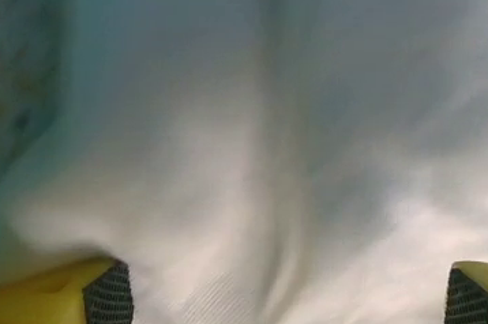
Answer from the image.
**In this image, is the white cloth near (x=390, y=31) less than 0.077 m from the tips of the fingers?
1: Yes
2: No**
1: Yes

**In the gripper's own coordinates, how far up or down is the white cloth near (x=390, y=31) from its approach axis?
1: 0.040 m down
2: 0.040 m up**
2: 0.040 m up

